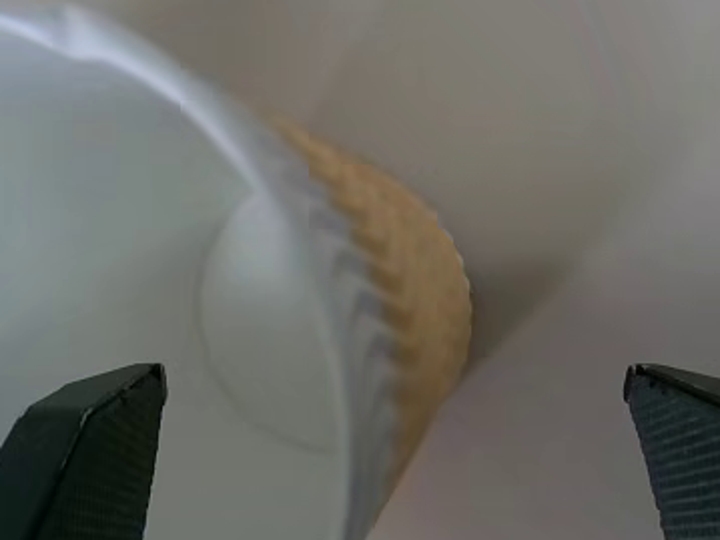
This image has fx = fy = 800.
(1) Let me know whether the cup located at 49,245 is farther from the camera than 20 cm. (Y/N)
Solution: N
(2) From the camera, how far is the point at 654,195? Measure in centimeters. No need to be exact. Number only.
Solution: 13
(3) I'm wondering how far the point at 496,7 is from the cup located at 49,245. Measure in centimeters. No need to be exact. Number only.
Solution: 8
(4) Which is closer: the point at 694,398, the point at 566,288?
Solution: point at 694,398
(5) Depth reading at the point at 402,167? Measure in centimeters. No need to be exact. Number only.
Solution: 14
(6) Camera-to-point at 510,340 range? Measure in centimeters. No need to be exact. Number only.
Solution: 13
